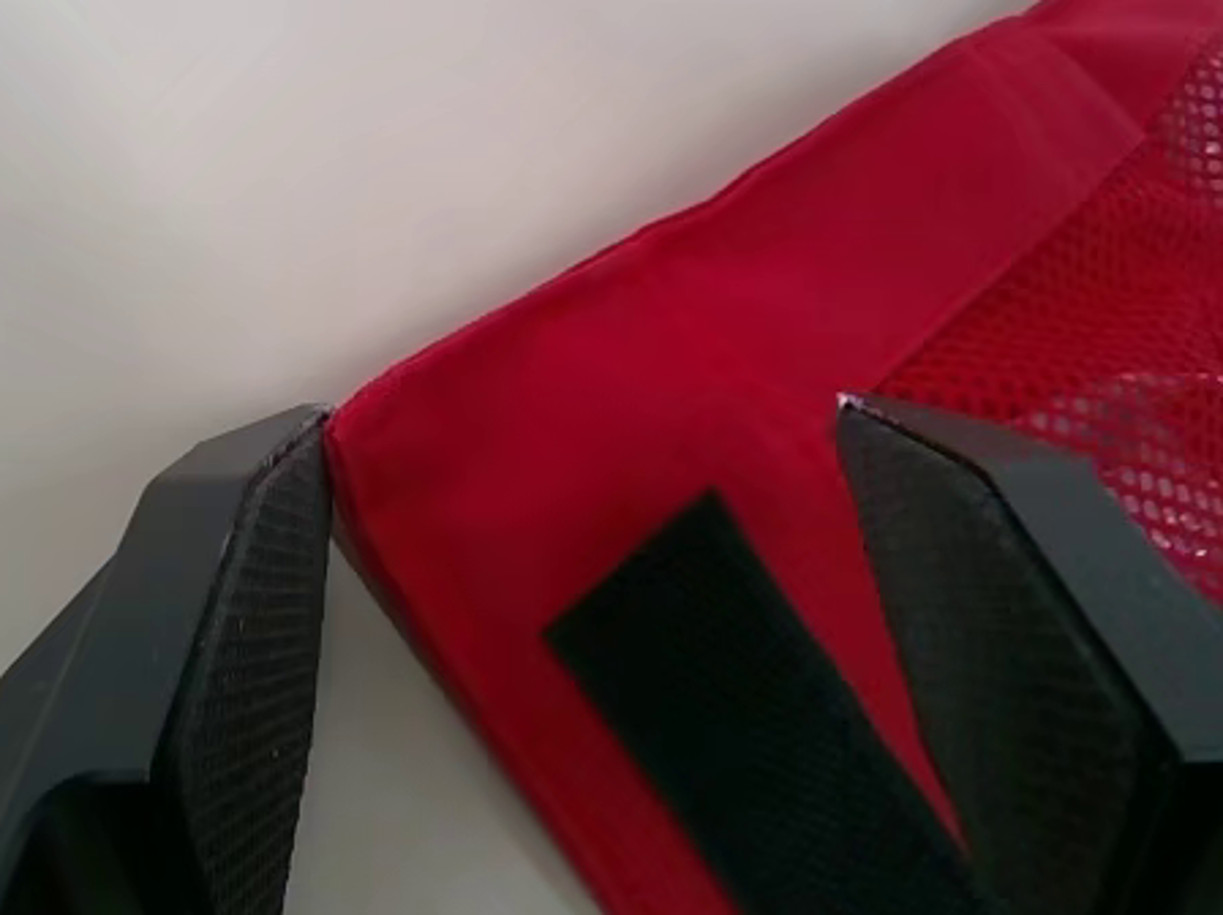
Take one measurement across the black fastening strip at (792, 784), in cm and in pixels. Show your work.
True size ≈ 2.0 cm
Edge pixels: (698, 850), (875, 727)
Size in pixels = √((875 - 698)² + (850 - 727)²) = 216 px
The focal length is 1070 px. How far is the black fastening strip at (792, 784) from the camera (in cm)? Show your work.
Depth = focal length × true size / size in pixels = 1070 × 2.0 / 216 = 9.9 cm
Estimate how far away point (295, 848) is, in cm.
8.5
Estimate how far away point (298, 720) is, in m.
0.082
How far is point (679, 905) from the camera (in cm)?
9.8
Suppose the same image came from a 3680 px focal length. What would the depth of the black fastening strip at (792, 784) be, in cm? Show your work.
Depth = focal length × true size / size in pixels = 3680 × 2.0 / 216 = 34.1 cm
